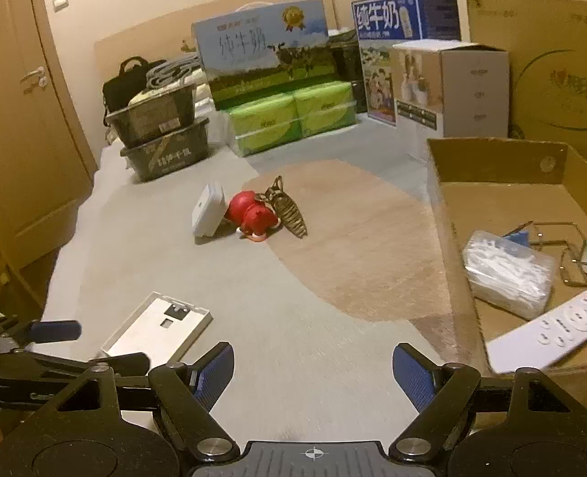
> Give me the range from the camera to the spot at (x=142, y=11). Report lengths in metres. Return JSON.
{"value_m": 1.309}
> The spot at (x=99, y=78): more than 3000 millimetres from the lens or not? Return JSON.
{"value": false}
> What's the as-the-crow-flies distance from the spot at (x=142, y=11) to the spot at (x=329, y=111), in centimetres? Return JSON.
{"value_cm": 139.1}
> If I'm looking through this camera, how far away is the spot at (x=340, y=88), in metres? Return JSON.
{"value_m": 0.645}
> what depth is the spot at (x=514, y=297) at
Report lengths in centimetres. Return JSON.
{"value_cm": 22.1}
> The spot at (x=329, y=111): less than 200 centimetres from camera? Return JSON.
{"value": true}
